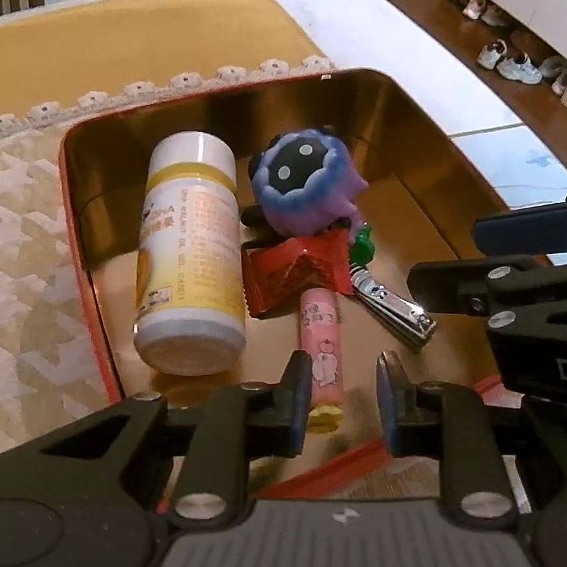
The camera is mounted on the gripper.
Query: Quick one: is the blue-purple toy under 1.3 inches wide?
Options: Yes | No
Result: No
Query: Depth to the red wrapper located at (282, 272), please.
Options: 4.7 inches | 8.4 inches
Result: 8.4 inches
